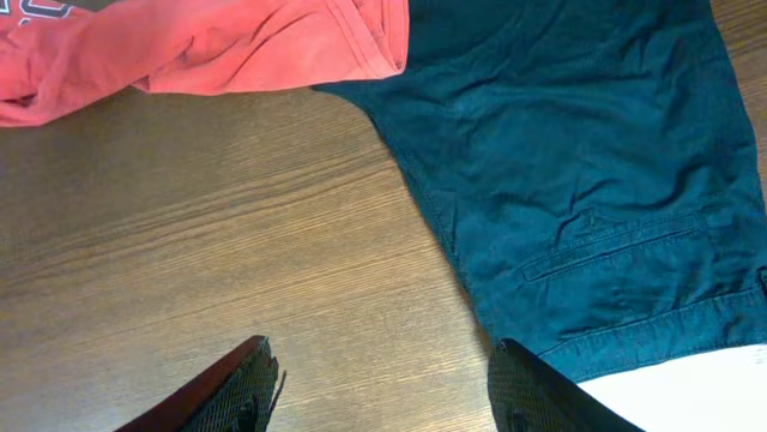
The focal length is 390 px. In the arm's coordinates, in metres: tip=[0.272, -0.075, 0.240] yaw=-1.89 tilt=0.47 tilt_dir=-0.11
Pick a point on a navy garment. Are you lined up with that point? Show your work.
Navy garment: pixel (560, 119)
Going straight down, the gripper lands at: (411, 261)
Error right in the image ≈ 0.120 m
Error up in the image ≈ 0.119 m
Image right, in the arm's axes = (cos(yaw), sin(yaw)) = (cos(-1.89), sin(-1.89)) = (-0.314, -0.949)
Image up, in the arm's axes = (-sin(yaw), cos(yaw)) = (0.949, -0.314)
Move = error right × image right + error up × image up = 0.120 × (-0.314, -0.949) + 0.119 × (0.949, -0.314) = (0.075, -0.151) m
Target = tip + move = (0.272, -0.075) + (0.075, -0.151) = (0.347, -0.226) m
Length of the move = √(0.075² + (-0.151)²) = 0.169 m
Lined up (within 0.02 m)? 0.169 ≥ 0.02, so no
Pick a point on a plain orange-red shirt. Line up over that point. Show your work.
Plain orange-red shirt: pixel (198, 47)
Going straight down, the gripper lands at: (411, 261)
Error right in the image ≈ -0.182 m
Error up in the image ≈ 0.184 m
Image right, in the arm's axes = (cos(yaw), sin(yaw)) = (cos(-1.89), sin(-1.89)) = (-0.314, -0.949)
Image up, in the arm's axes = (-sin(yaw), cos(yaw)) = (0.949, -0.314)
Move = error right × image right + error up × image up = -0.182 × (-0.314, -0.949) + 0.184 × (0.949, -0.314) = (0.232, 0.115) m
Target = tip + move = (0.272, -0.075) + (0.232, 0.115) = (0.504, 0.040) m
Length of the move = √(0.232² + 0.115²) = 0.259 m
Lined up already (within 0.02 m)? 0.259 ≥ 0.02, so no
